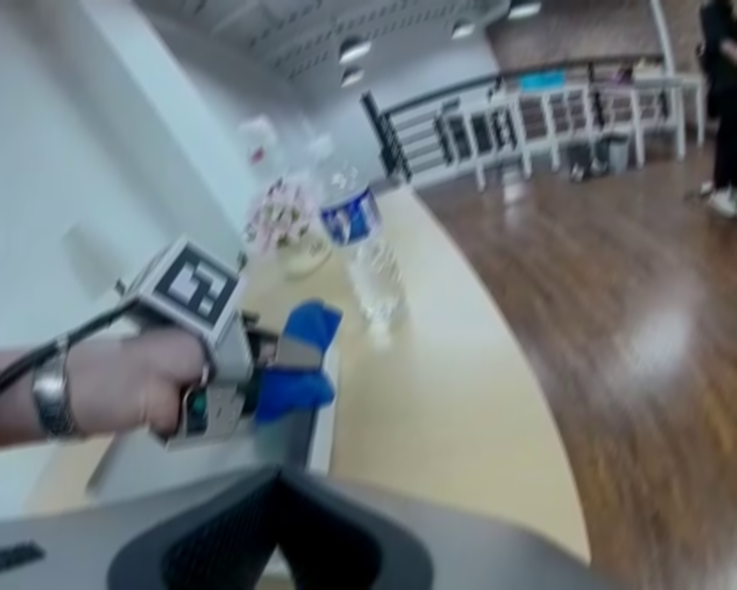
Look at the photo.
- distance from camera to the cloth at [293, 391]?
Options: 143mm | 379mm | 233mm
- 233mm
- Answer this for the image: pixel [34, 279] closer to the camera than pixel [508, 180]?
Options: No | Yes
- Yes
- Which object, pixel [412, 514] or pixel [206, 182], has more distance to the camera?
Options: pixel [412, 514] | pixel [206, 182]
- pixel [206, 182]
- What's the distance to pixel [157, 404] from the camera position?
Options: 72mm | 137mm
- 137mm
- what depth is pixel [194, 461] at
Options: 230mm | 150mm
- 230mm
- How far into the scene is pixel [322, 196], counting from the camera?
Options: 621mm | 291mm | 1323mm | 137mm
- 291mm
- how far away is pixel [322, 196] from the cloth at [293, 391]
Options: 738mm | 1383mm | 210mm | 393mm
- 210mm
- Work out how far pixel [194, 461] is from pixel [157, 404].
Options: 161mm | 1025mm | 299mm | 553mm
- 161mm
